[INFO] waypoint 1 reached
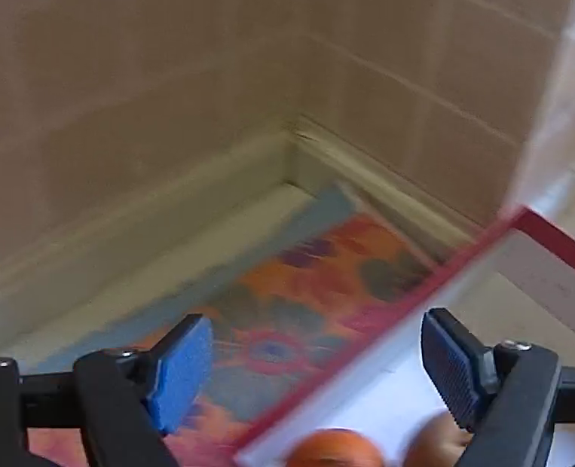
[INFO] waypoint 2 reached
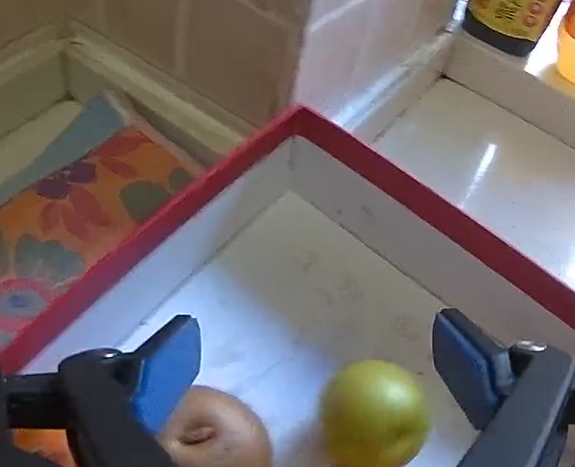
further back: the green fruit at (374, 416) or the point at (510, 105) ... The point at (510, 105)
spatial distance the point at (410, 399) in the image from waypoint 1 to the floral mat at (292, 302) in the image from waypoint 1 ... 102 mm
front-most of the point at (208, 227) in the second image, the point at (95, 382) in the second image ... The point at (95, 382) in the second image
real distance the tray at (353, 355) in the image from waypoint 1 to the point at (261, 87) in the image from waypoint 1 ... 231 mm
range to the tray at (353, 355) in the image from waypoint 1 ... 275 mm
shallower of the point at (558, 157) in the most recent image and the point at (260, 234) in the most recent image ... The point at (260, 234) in the most recent image
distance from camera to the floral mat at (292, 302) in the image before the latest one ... 371 mm
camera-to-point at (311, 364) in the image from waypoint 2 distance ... 264 mm
